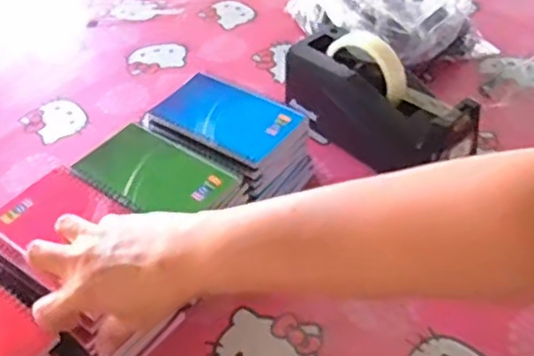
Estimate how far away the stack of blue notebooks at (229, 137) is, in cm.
65.1
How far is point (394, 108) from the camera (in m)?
0.62
